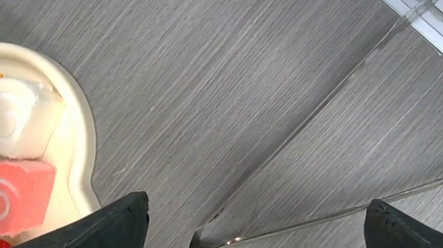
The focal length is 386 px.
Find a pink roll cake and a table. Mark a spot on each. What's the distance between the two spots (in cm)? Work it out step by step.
Pink roll cake: pixel (12, 198), depth ≈ 28.9 cm
Table: pixel (241, 22), depth ≈ 30.8 cm
Offset in the image plane ≈ 22.2 cm
Depth offset = 30.8 - 28.9 = 1.9 cm
Total distance = √(offset in the image plane² + depth offset²) = √(22.2² + 1.9²) = 22.3 cm
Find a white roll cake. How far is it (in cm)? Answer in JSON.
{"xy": [5, 115], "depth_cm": 28.6}
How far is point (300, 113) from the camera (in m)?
0.304
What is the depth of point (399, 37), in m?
0.296
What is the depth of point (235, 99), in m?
0.309
